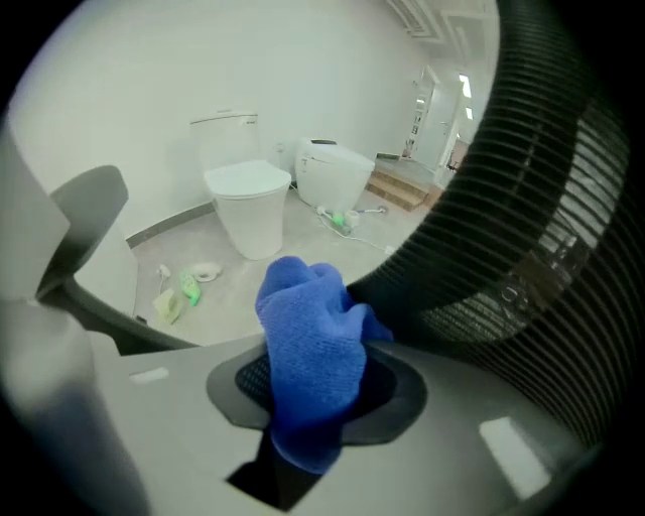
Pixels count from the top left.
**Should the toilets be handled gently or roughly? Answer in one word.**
Gently

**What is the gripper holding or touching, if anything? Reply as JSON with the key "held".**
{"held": "blue cloth"}

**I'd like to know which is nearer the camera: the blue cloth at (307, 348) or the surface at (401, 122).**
Pretty sure it's the blue cloth at (307, 348).

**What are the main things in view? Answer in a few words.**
Two toilets, a cloth, cables, ridged black hose

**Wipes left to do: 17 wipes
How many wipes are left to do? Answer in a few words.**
17 wipes left

